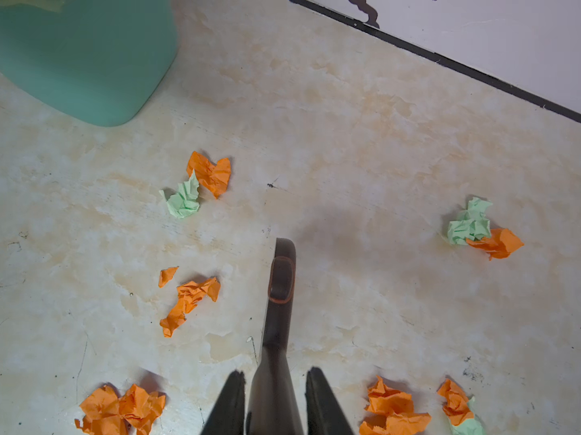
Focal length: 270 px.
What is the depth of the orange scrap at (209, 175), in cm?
32.7
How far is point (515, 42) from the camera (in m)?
0.42
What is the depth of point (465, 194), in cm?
38.3
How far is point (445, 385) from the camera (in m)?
0.32
